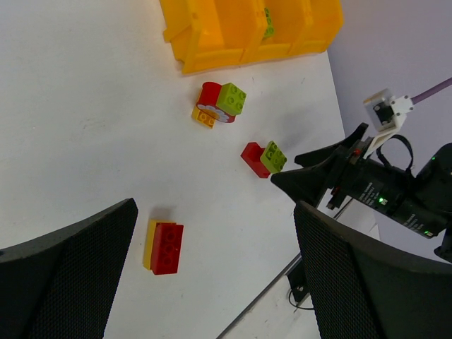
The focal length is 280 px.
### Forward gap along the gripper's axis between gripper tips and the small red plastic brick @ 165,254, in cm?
6.0 centimeters ahead.

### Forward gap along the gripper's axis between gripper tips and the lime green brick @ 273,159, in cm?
22.2 centimeters ahead.

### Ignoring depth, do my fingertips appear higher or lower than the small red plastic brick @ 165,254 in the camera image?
The fingertips are higher in the camera image.

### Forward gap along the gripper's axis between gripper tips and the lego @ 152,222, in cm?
10.1 centimeters ahead.

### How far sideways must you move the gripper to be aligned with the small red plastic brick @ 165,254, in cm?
Something like 7.1 centimeters to the left.

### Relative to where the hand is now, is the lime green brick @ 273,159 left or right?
That's right.

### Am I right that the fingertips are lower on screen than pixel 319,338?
No.

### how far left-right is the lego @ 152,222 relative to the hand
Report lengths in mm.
Something like 93 millimeters to the left.

